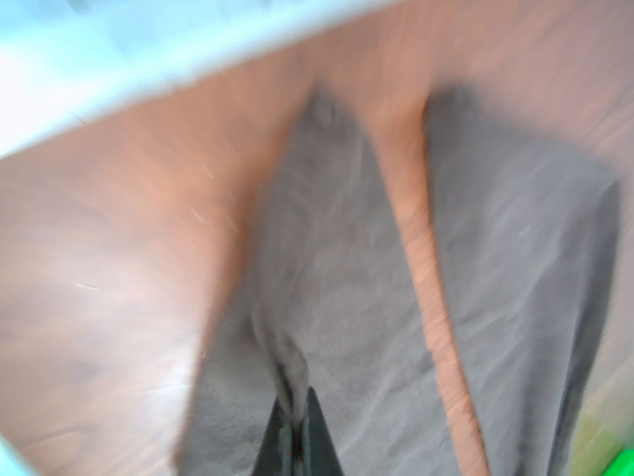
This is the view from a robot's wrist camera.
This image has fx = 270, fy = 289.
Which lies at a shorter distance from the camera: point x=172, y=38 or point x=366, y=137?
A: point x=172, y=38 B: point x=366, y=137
A
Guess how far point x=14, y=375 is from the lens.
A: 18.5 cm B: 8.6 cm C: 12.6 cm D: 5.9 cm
C
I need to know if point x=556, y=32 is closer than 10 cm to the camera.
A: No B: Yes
A
